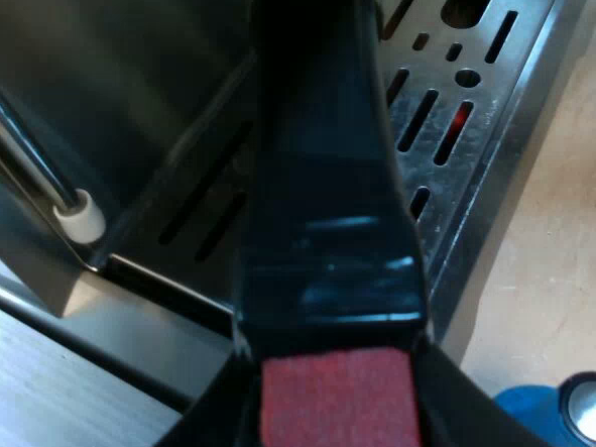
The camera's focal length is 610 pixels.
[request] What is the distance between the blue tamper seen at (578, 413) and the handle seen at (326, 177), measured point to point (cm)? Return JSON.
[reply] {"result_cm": 13.4}
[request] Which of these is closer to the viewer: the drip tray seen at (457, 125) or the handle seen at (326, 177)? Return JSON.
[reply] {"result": "handle"}
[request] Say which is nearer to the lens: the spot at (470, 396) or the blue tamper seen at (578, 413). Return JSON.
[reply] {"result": "spot at (470, 396)"}
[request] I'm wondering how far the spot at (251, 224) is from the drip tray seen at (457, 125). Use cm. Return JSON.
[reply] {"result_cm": 18.7}
